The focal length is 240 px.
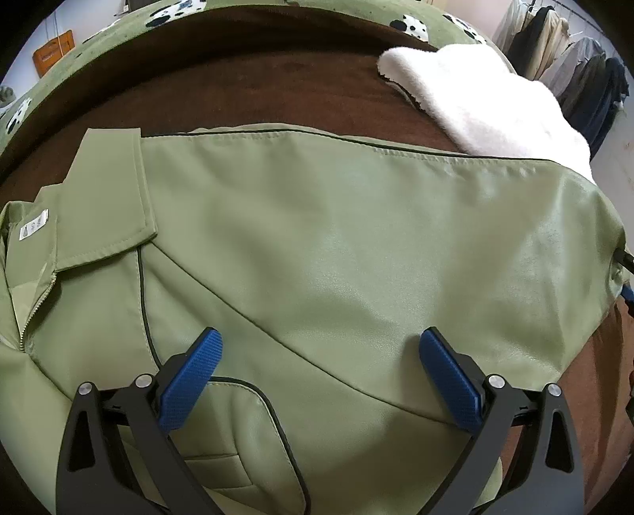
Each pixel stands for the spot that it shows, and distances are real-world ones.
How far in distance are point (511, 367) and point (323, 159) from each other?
0.560 feet

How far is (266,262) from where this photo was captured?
4.59 inches

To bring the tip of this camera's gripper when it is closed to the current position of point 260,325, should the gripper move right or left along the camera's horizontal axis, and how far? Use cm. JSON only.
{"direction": "left", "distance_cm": 2.5}

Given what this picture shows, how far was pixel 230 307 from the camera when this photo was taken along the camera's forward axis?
0.349 ft

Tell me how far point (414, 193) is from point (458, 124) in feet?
0.483

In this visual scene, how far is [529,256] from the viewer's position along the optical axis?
11.3 centimetres

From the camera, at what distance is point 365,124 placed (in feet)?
0.663

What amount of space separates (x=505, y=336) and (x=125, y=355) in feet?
0.656

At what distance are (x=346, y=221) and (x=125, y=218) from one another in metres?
0.135

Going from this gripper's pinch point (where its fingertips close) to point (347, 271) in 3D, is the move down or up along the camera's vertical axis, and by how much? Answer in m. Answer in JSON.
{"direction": "up", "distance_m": 0.032}

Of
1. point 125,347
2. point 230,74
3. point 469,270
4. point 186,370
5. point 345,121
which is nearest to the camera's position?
point 186,370

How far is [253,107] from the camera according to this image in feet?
0.659

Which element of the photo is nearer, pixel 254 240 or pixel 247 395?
pixel 247 395

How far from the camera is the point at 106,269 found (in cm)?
10.9

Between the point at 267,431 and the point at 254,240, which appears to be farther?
the point at 254,240

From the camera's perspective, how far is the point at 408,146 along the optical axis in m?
0.170

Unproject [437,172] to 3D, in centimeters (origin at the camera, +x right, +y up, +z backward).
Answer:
(8.6, 6.7, -15.5)

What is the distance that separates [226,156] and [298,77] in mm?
178

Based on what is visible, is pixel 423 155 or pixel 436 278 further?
pixel 423 155

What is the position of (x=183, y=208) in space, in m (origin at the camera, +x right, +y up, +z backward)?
(-0.080, 0.034, -0.129)

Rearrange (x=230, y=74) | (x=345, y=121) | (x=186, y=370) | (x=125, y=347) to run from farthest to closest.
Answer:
(x=230, y=74) → (x=345, y=121) → (x=125, y=347) → (x=186, y=370)

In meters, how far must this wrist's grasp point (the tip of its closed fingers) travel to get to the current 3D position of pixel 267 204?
0.075

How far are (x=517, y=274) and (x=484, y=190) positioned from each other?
67 millimetres

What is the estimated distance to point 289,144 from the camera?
0.514ft

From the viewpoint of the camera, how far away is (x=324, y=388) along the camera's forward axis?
0.091 metres

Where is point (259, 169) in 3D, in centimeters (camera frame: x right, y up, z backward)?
(-3.7, 6.1, -14.7)

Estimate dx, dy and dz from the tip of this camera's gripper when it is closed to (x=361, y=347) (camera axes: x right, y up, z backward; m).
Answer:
(0.018, 0.000, 0.032)
